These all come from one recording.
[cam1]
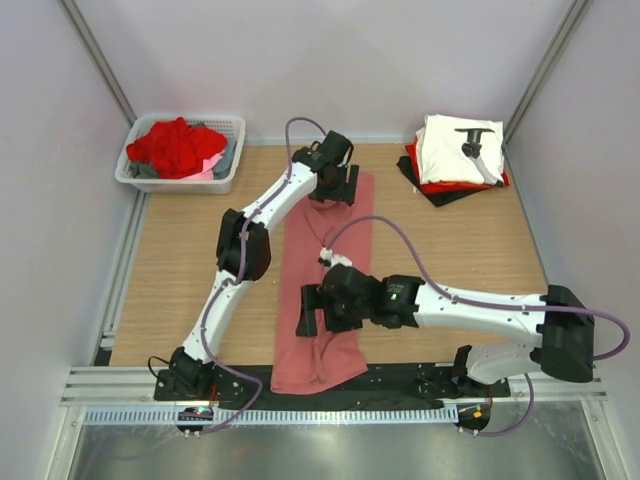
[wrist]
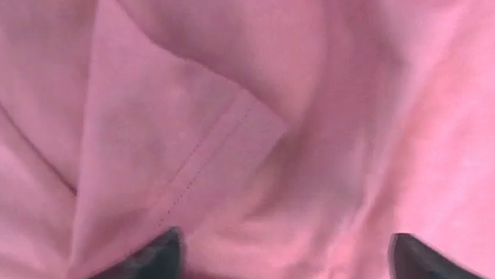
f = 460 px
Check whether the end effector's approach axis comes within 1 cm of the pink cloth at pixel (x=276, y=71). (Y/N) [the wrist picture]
N
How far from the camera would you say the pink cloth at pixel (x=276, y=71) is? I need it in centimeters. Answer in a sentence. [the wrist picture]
The estimated depth of the pink cloth at pixel (x=276, y=71) from the camera is 17.1 cm.
